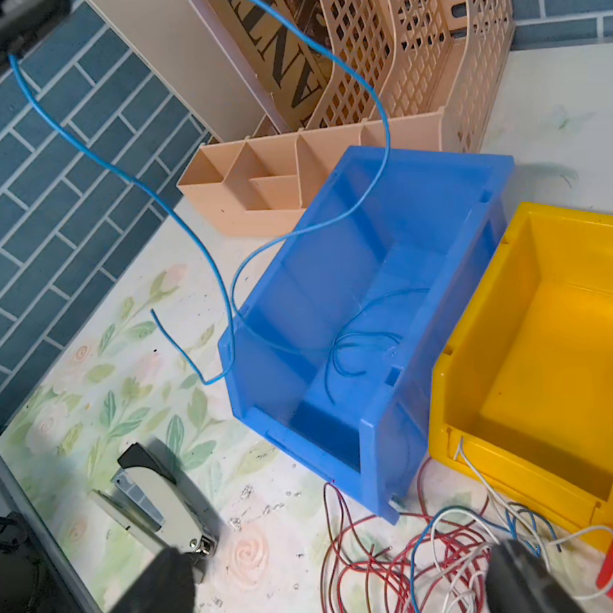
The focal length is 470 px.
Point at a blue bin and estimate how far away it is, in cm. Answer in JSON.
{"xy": [355, 304], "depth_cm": 46.1}
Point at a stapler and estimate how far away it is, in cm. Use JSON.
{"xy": [161, 521], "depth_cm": 40.8}
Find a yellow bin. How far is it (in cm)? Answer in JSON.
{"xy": [582, 321], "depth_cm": 35.9}
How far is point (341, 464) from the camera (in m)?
0.324
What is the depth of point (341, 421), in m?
0.406
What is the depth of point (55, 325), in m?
0.704
